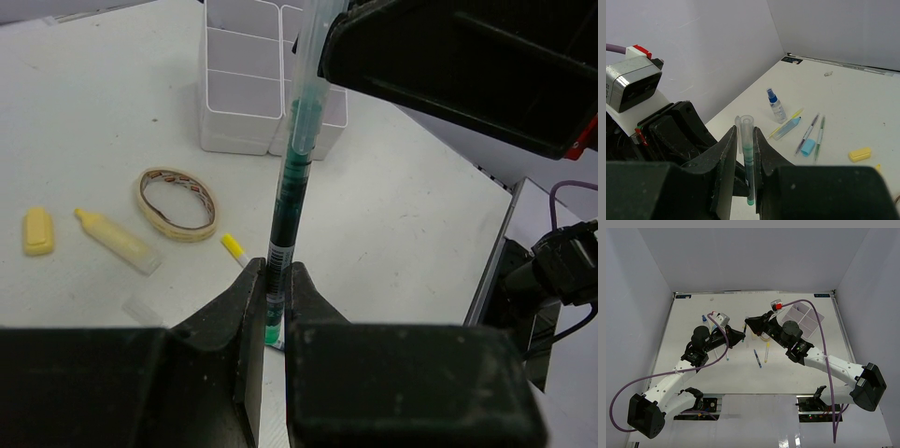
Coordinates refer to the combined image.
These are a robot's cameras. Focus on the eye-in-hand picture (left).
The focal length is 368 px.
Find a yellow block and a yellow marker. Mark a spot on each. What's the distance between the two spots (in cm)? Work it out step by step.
Yellow block: at (37, 230), depth ≈ 34.4 cm
Yellow marker: at (117, 241), depth ≈ 36.9 cm
Gap in the image plane ≈ 6.5 cm
Depth gap = 36.9 − 34.4 = 2.5 cm
Distance = √(gap in the image plane² + depth gap²) = √(6.5² + 2.5²) = 7.0 cm
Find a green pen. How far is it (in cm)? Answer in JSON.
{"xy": [288, 191], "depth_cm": 12.2}
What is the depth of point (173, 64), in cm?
55.5
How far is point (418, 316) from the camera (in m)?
0.46
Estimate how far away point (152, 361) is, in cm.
3.5
